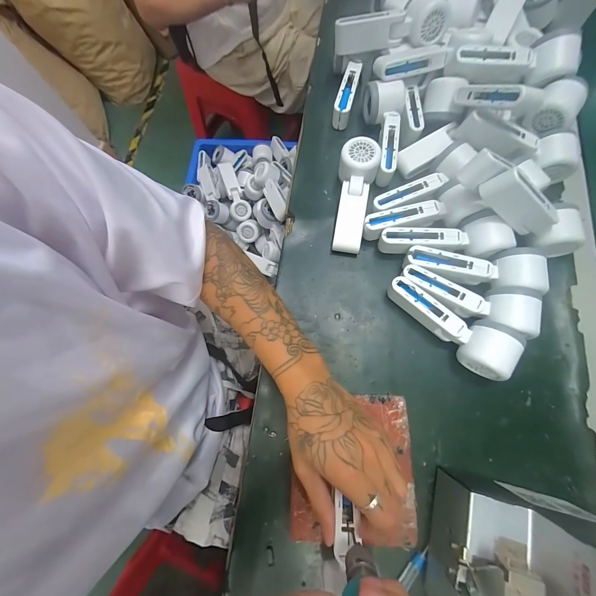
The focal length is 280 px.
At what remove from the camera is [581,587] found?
20.2 cm

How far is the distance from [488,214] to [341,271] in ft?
0.66

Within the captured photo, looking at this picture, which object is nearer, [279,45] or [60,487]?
[60,487]

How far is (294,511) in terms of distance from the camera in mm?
298

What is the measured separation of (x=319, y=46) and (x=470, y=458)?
2.336 feet

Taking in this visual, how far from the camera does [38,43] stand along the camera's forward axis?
129.1 cm

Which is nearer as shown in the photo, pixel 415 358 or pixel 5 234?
pixel 5 234

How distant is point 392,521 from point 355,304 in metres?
0.24

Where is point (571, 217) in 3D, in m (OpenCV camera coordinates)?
(0.340, -0.100, 0.349)

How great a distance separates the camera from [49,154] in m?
0.19

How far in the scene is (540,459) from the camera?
329 mm

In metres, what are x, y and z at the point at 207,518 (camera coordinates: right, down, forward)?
(-0.152, 0.370, 0.470)

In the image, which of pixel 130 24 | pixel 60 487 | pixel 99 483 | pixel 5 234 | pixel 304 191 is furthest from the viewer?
pixel 130 24

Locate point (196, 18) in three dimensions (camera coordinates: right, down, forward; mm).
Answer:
(-241, -662, 665)

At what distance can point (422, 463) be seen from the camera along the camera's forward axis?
336 millimetres

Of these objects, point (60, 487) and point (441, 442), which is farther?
point (441, 442)

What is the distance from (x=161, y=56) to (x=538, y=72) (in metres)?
1.96

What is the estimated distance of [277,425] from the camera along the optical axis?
0.36m

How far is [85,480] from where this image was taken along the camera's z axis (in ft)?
0.75

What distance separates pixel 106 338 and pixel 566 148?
0.61 meters

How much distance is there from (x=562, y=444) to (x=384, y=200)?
14.54 inches

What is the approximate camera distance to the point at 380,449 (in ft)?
0.84

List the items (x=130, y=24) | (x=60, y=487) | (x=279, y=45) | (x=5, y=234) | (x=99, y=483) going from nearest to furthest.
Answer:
(x=5, y=234) → (x=60, y=487) → (x=99, y=483) → (x=279, y=45) → (x=130, y=24)
